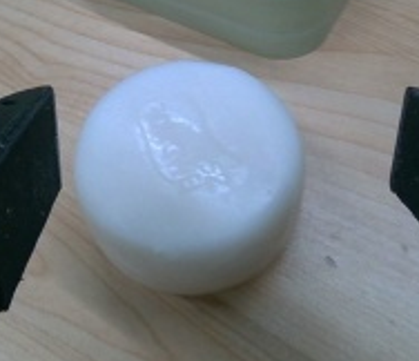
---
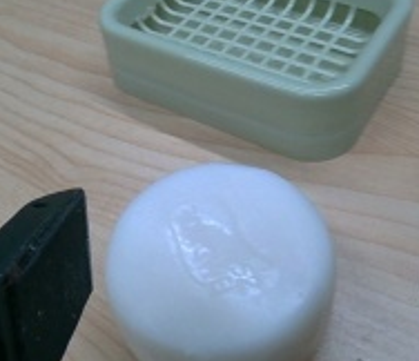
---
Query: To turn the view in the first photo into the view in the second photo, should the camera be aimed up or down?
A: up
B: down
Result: A
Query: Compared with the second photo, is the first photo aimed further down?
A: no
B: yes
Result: B
